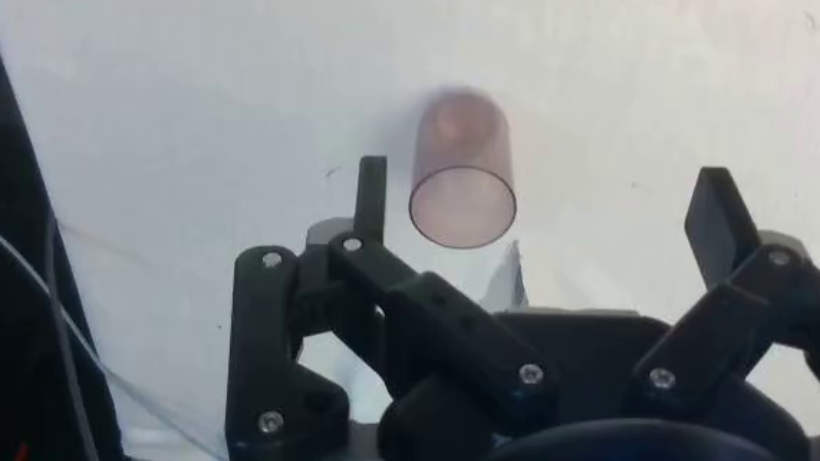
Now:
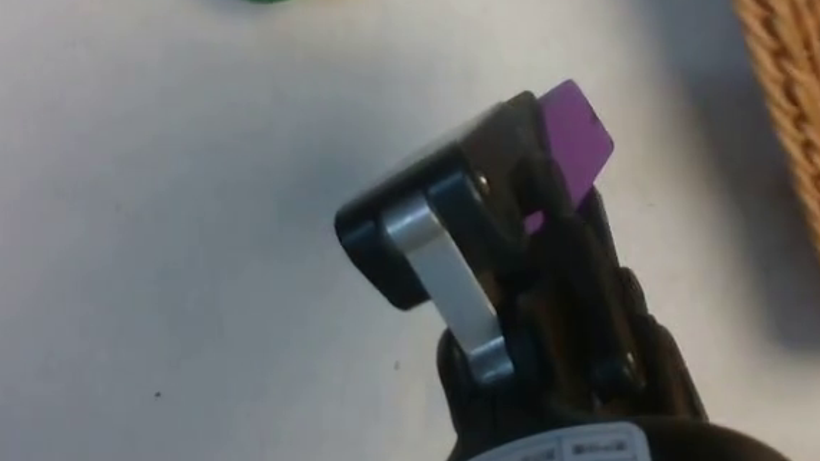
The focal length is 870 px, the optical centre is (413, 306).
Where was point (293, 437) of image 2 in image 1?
out of view
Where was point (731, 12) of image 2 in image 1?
out of view
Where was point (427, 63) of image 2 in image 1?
out of view
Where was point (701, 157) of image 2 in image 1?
out of view
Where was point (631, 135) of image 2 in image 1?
out of view
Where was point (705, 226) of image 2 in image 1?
out of view
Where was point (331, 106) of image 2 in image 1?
out of view
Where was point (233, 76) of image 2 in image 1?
out of view
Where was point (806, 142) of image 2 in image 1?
out of view
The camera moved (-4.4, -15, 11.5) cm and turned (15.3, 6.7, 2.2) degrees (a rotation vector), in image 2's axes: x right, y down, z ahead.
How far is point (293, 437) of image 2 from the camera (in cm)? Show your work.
Same point in image 1: out of view, so can't triangulate
Depth ≈ 43.4 cm
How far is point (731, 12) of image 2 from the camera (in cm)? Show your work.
Same point in image 1: out of view, so can't triangulate
Depth ≈ 33.7 cm
